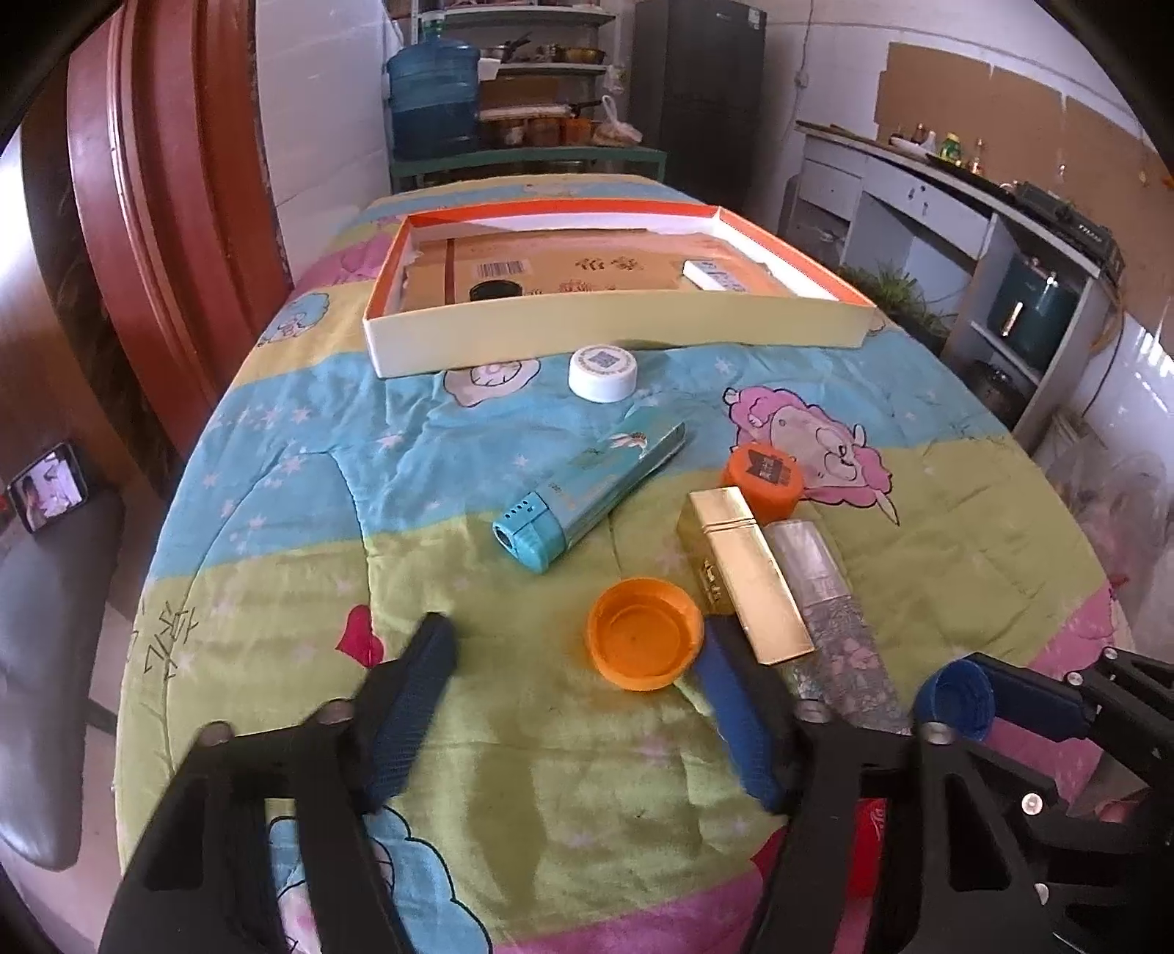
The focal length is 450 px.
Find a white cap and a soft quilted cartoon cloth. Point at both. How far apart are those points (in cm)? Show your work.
White cap: pixel (601, 376), depth ~ 18.5 cm
Soft quilted cartoon cloth: pixel (569, 813), depth ~ 9.1 cm
Gap in the image plane ~ 12.9 cm
Depth gap = 18.5 - 9.1 = 9.4 cm
Straight-line distance = sqrt(gap in the image plane**2 + depth gap**2) = sqrt(12.9**2 + 9.4**2) = 16.0 cm
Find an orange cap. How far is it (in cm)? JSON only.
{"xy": [642, 624], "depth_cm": 12.0}
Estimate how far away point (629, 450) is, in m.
0.157
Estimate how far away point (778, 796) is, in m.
0.060
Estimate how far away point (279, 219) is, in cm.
27.4
